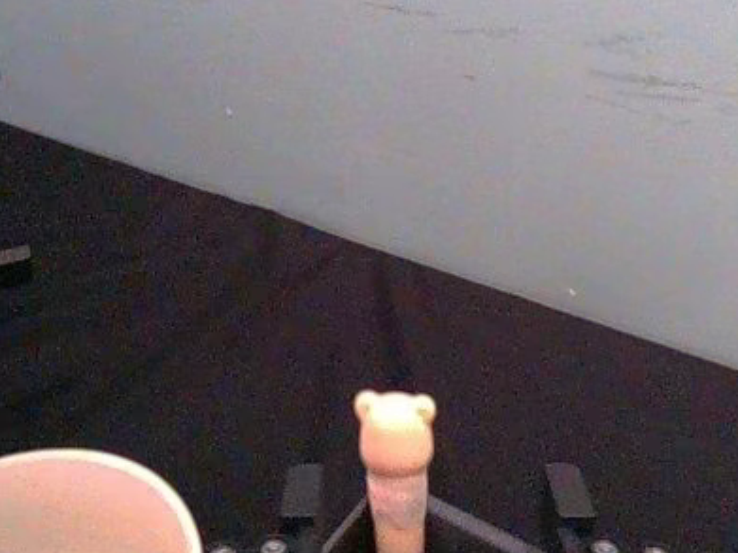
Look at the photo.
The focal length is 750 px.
The surface at x=134, y=110 appears at a camera distance of 642 mm.
Between the surface at x=733, y=372 and the surface at x=318, y=187, the one that comes first in depth is the surface at x=733, y=372.
Judging by eye, the surface at x=395, y=389 is 432 mm from the camera.
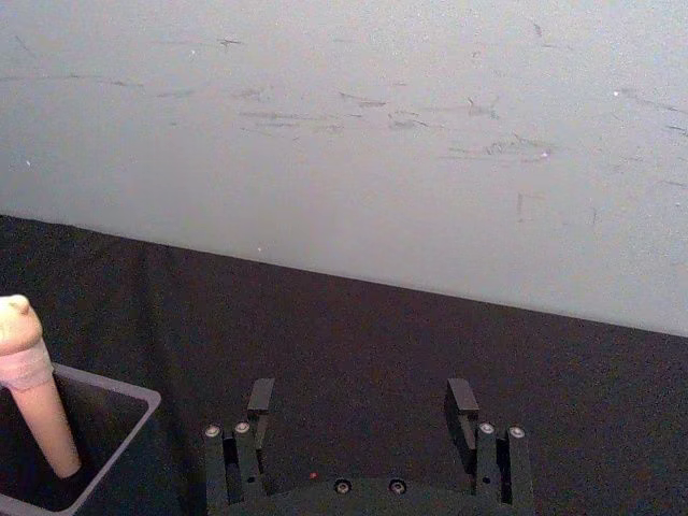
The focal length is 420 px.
The surface at x=671, y=431 appears at a camera distance of 307 mm.
Between the surface at x=444, y=354 and the surface at x=142, y=184, the one that comes first in depth is the surface at x=444, y=354.
Judging by eye, the surface at x=36, y=289 is 412 mm from the camera.
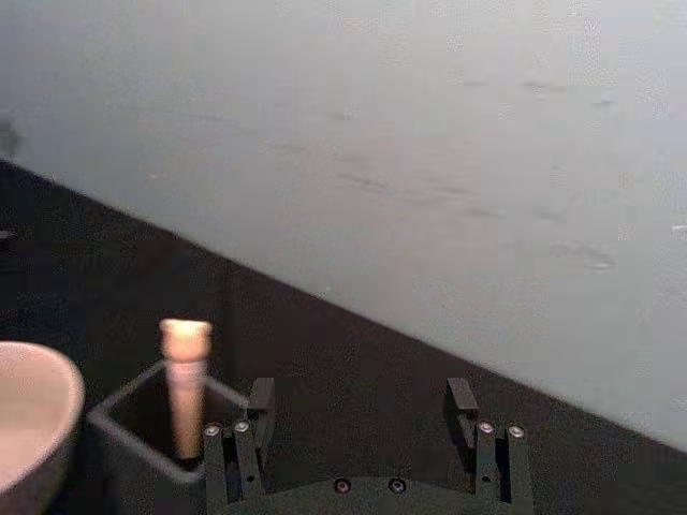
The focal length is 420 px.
The surface at x=338, y=361 appears at a camera distance of 436 mm.
Between the surface at x=446, y=50 and the surface at x=506, y=333, the one that comes first in depth is the surface at x=446, y=50.
Judging by eye, the surface at x=571, y=185 is 368 mm from the camera.
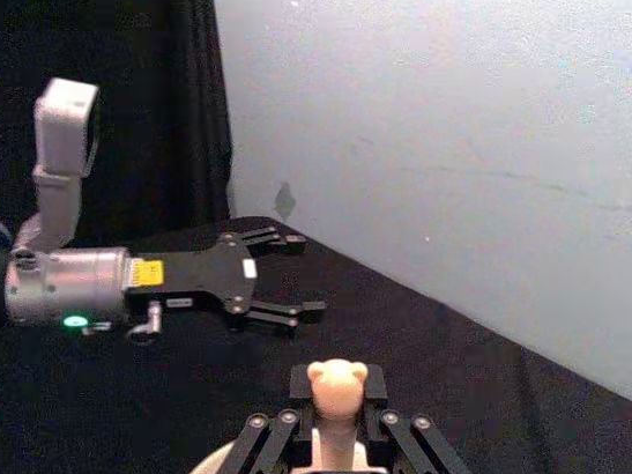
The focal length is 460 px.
The surface at x=432, y=172 appears at a camera distance of 549 mm.
Between the surface at x=334, y=60 and the surface at x=291, y=437, the one that comes first in depth is the surface at x=291, y=437.
Judging by eye, the surface at x=196, y=30 is 886 mm from the camera.
